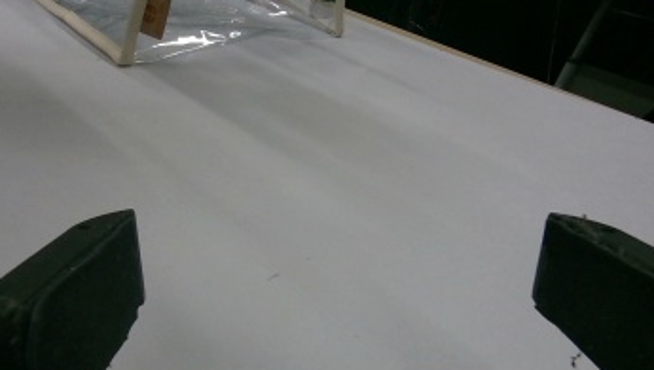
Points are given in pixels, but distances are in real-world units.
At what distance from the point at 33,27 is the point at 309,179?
297 millimetres

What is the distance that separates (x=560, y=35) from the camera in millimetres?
1661

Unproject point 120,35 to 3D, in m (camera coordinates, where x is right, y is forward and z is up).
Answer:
(-0.171, 0.335, 0.124)

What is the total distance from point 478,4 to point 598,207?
1.833m

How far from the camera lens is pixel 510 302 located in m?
0.184

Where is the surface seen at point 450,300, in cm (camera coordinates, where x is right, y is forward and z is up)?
(5.3, 17.8, -5.0)

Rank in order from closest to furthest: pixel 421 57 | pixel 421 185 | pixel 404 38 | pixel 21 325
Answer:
pixel 21 325 < pixel 421 185 < pixel 421 57 < pixel 404 38

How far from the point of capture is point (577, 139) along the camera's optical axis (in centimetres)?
34.2

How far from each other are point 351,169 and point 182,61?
186 millimetres

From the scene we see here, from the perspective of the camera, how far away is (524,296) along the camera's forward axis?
0.617 ft

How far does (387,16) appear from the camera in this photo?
1.720 meters

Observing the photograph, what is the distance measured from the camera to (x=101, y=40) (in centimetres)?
32.4

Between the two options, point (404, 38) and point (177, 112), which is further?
point (404, 38)

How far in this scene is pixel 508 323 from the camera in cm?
17.4

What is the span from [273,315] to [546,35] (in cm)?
189.0

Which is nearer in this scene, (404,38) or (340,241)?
(340,241)

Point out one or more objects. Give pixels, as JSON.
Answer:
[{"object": "clear bag", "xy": [186, 12]}]

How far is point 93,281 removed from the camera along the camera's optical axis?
67mm
